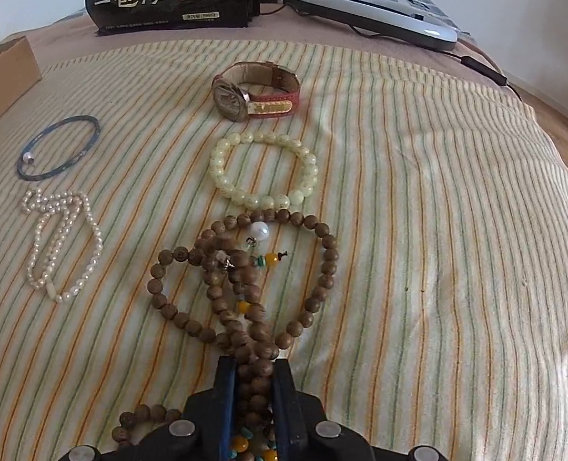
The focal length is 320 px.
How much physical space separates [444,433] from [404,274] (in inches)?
2.92

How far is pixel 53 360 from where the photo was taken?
106mm

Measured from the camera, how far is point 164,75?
249 mm

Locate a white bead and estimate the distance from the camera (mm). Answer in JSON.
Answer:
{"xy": [259, 230], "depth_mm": 146}

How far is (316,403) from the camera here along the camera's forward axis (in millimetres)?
86

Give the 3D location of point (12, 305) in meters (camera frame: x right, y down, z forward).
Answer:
(-0.138, 0.032, 0.119)

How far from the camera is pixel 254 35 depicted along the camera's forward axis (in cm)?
32.3

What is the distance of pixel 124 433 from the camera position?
0.092 metres

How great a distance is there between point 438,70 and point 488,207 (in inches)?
8.65

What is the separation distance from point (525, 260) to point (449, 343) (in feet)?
0.288

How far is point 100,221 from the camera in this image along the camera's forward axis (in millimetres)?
152

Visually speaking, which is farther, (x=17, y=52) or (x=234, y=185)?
(x=17, y=52)

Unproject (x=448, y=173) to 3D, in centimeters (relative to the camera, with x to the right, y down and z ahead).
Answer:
(10.8, -4.1, 19.2)

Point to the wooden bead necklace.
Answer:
(313, 295)

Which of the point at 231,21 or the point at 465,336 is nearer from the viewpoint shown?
the point at 465,336

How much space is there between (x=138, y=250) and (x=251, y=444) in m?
0.101

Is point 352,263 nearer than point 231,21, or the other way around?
point 352,263

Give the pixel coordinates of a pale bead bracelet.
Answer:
(264,172)

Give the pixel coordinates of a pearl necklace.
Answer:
[61,244]

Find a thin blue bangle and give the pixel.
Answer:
[58, 146]

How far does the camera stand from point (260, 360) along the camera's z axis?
0.350 ft

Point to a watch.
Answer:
(256, 92)

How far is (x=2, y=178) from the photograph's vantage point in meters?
0.173
